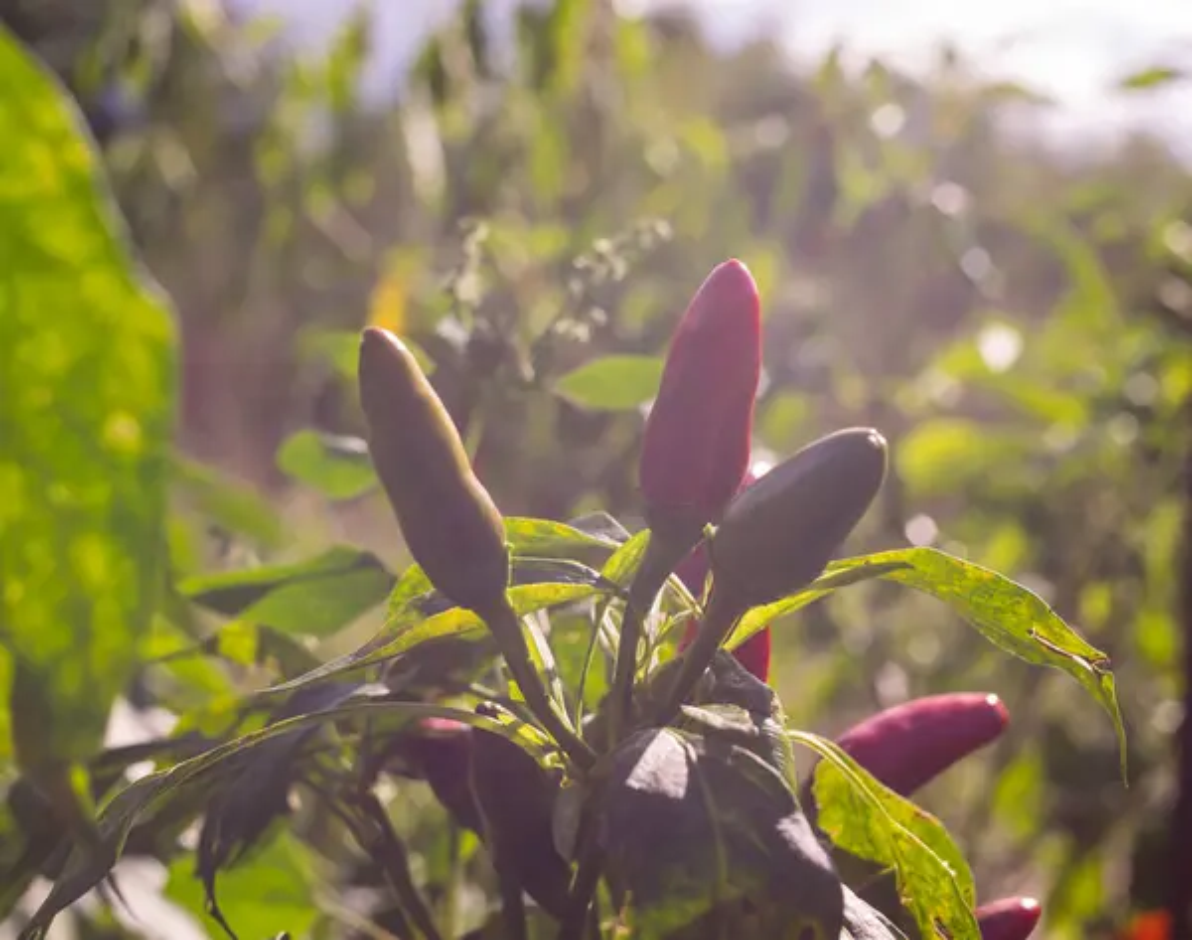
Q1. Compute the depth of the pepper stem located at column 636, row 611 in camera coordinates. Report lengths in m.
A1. 0.318m

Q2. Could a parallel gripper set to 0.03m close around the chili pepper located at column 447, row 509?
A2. Yes

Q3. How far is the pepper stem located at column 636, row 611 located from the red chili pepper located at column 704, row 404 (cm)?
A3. 3.3cm

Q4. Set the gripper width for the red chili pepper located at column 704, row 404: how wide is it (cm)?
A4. 1.5cm

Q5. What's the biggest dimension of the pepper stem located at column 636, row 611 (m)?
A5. 0.034m

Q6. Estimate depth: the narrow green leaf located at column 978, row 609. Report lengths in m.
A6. 0.317m

